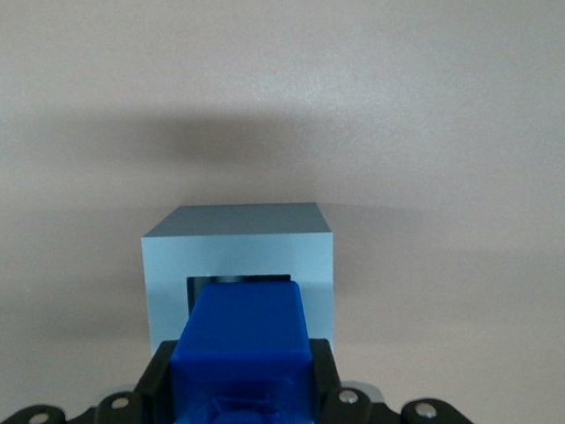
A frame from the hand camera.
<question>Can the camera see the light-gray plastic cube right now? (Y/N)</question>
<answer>Y</answer>
